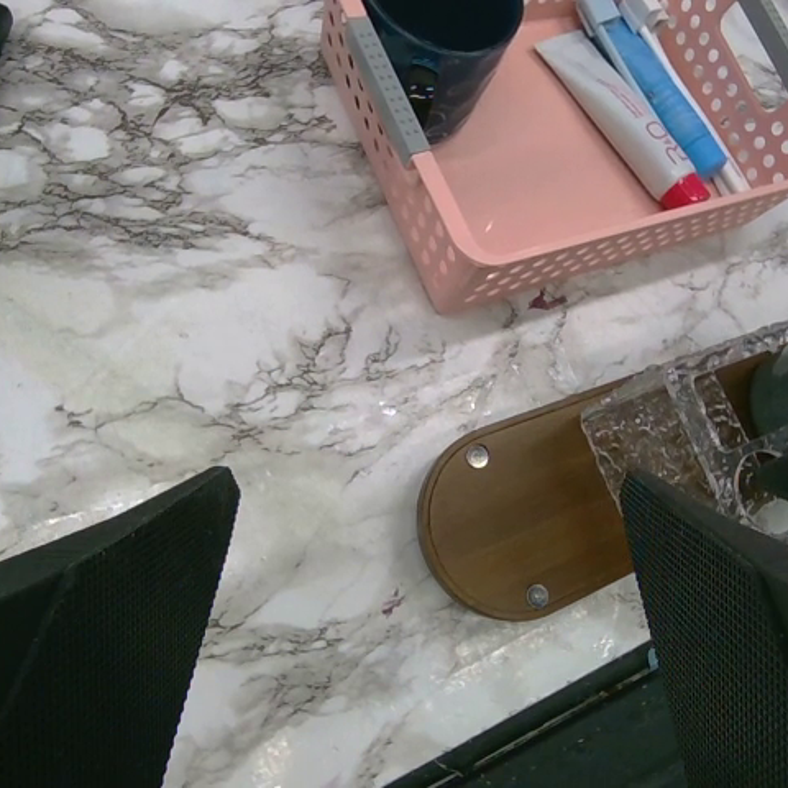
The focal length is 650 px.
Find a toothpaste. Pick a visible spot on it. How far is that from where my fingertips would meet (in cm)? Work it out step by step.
Where the fingertips would meet: at (427, 483), depth: about 14.9 cm
Toothpaste: at (618, 110), depth: about 43.4 cm
Forward = object depth - fingertip depth = 43.4 - 14.9 = 28.5 cm
Right of the fingertips: about 11.6 cm
Down from the fingertips: about -21.6 cm
Distance = sqrt(forward^2 + right^2 + down^2) = sqrt(28.5^2 + 11.6^2 + (-21.6)^2) = 37.6 cm
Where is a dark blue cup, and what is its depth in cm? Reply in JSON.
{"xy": [445, 64], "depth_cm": 32.9}
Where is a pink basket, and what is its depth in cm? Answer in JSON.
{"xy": [526, 201], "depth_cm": 41.8}
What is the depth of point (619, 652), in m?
0.359
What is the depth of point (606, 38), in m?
0.455
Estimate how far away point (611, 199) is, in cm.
44.1
